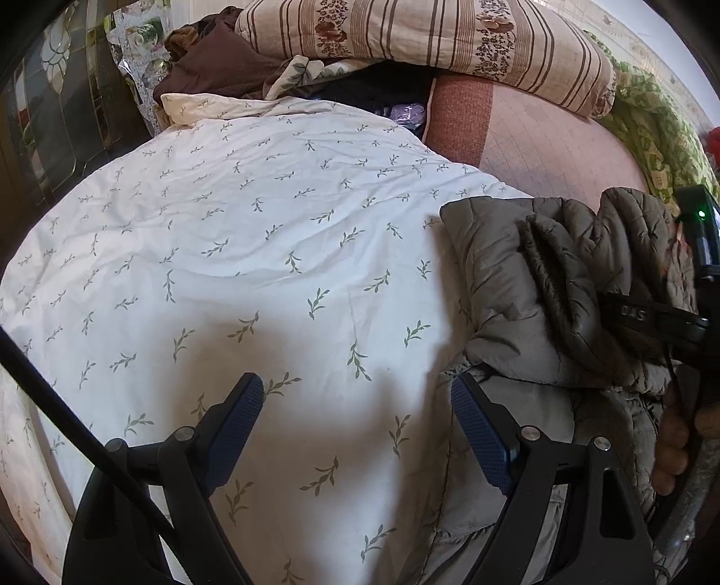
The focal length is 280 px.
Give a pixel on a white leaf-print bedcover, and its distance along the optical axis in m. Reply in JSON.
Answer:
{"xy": [252, 251], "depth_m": 0.222}

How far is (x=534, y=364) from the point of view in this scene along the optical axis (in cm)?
14.5

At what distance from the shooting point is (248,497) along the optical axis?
0.112m

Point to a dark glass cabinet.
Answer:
[49,117]

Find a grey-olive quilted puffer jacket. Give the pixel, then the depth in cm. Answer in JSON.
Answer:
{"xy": [517, 288], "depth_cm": 17.2}

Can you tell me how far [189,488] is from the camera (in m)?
0.047

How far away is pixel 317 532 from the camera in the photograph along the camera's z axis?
0.107 m

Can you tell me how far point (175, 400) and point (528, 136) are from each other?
589 mm

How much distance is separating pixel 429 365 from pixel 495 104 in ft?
1.536

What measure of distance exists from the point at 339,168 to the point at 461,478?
338 millimetres

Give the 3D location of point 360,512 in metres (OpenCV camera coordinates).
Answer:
(0.001, 0.114, 0.118)

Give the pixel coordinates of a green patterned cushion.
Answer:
(662, 134)

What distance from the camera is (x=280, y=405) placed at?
0.149 meters

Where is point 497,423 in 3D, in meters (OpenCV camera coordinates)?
(0.045, 0.039, 0.075)

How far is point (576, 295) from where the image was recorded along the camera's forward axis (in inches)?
5.57

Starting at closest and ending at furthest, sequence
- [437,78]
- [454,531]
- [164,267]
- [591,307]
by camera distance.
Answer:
[454,531] < [591,307] < [164,267] < [437,78]

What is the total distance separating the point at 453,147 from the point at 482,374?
43.1 cm

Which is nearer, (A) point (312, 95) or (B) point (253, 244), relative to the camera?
(B) point (253, 244)

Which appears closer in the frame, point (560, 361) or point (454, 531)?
point (454, 531)

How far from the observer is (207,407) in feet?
0.456

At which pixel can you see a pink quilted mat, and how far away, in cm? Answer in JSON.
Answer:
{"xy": [540, 144], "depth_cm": 35.8}

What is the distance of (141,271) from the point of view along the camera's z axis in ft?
0.628

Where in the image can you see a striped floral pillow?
(428,40)
